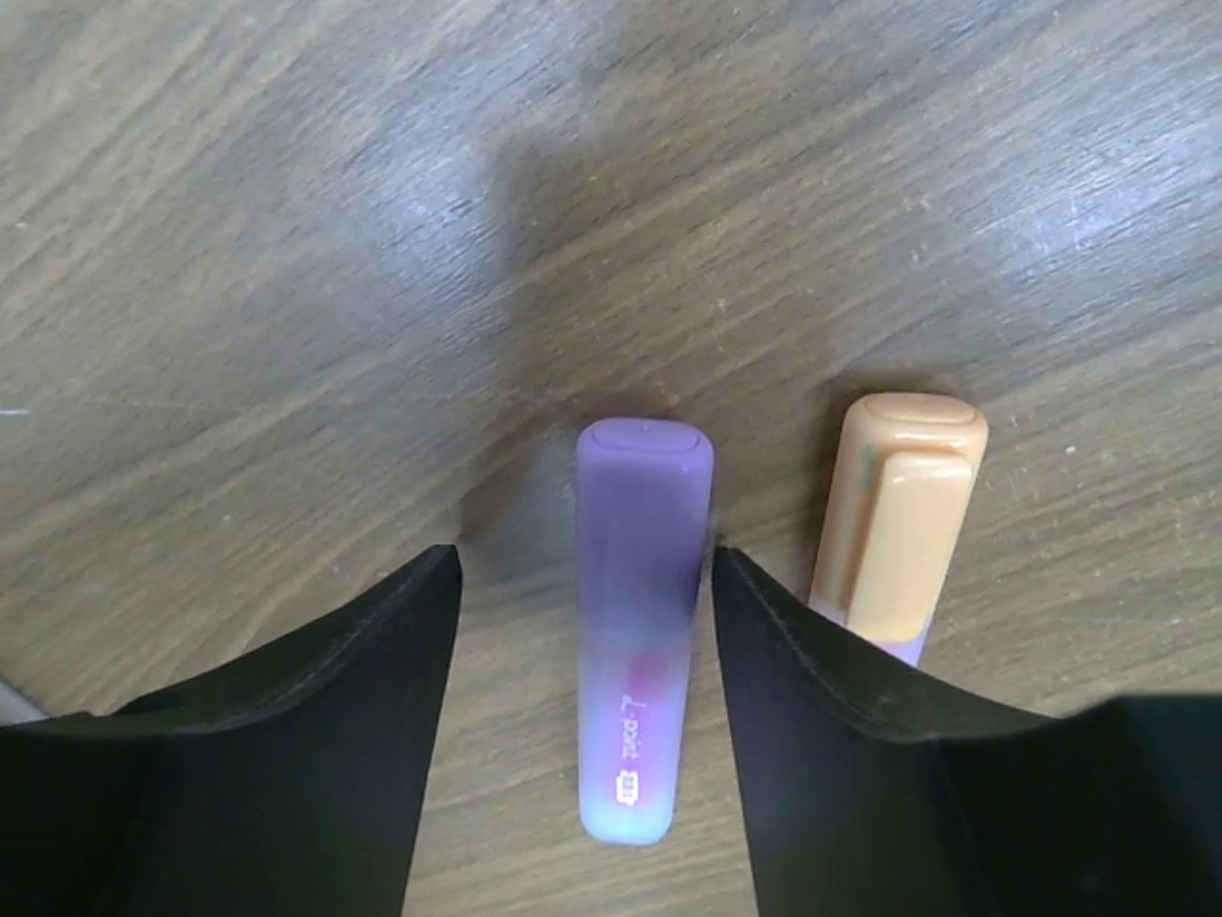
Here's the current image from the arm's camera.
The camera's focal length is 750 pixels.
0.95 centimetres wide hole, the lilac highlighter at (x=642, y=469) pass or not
no
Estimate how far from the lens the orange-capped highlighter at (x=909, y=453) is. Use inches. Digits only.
5
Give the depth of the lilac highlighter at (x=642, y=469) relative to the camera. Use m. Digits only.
0.12
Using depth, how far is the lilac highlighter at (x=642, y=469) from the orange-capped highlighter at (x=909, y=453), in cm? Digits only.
4
